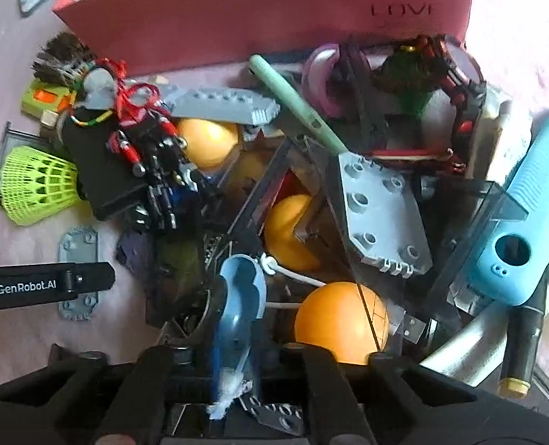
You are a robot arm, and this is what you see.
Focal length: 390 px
camera range to the spot at (186, 2) - 0.222 meters
closest to lens, the spot at (344, 115) or the spot at (423, 285) - the spot at (423, 285)
depth reading for the spot at (371, 225) - 0.174 meters
camera depth of the spot at (243, 156) - 0.236 meters
range to the spot at (92, 122) - 0.240 meters
the spot at (168, 247) camera distance - 0.221 meters
